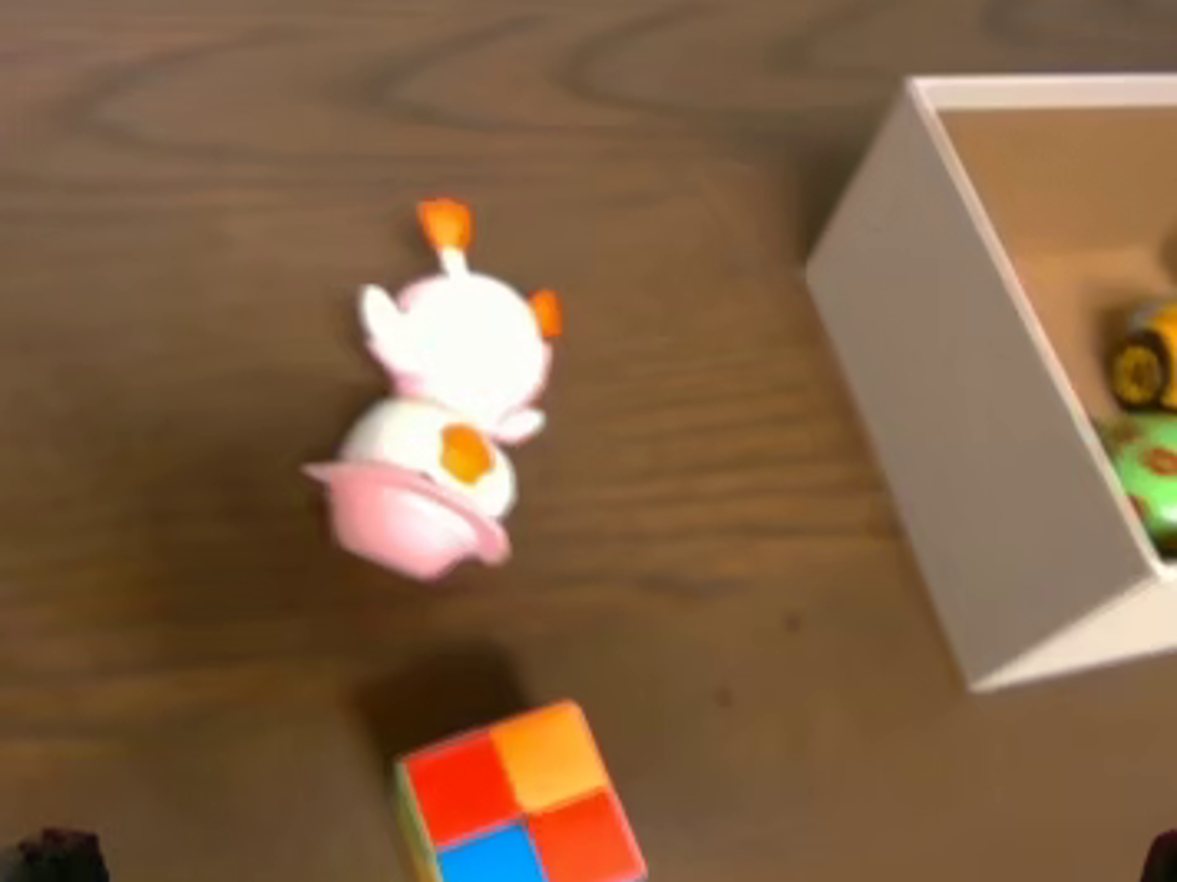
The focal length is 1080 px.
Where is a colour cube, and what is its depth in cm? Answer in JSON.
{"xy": [524, 850], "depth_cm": 27.0}
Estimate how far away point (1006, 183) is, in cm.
42.4
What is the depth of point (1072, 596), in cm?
31.1
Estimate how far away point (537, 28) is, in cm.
48.3
